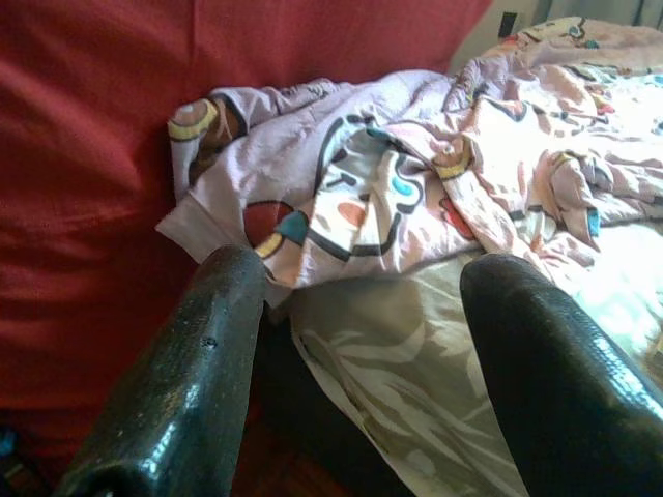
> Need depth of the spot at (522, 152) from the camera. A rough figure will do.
Maybe 53 cm.
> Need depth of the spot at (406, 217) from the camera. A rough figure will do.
Maybe 43 cm.
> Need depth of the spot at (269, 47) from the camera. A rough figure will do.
Maybe 49 cm.
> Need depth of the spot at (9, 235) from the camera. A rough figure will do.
Maybe 38 cm.
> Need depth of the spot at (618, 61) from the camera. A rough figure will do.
Maybe 98 cm.
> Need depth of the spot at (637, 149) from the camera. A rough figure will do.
Maybe 55 cm.
